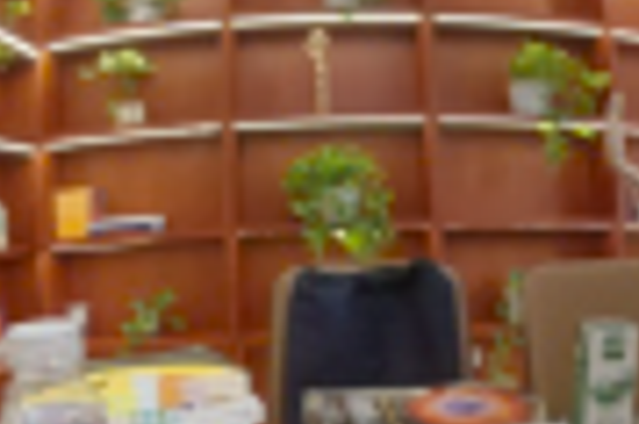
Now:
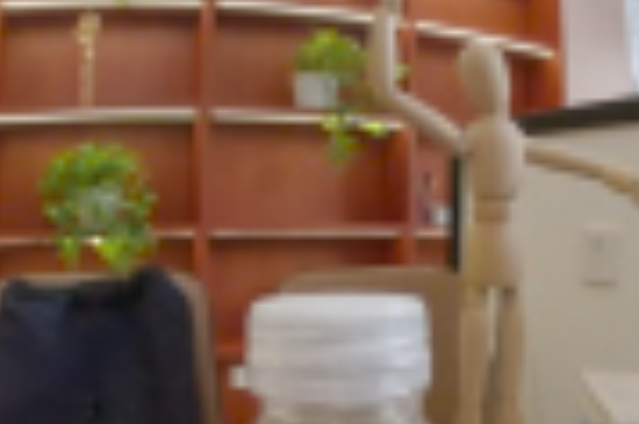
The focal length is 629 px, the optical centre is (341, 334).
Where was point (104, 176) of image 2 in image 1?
[344, 176]
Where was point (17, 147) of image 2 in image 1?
[259, 150]
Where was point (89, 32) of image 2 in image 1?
[319, 47]
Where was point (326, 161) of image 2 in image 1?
[543, 161]
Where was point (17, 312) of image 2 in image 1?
[312, 294]
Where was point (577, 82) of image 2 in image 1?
out of view
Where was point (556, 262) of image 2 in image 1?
out of view
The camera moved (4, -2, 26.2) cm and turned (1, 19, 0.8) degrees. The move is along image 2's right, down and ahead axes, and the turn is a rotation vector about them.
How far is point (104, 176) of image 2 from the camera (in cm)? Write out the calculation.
In image 1: (344, 176)
Lens distortion: too large to triangulate
Depth by eye ≈ 195.5 cm
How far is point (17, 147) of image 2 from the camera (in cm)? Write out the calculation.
In image 1: (259, 150)
Lens distortion: too large to triangulate
Depth by eye ≈ 200.9 cm
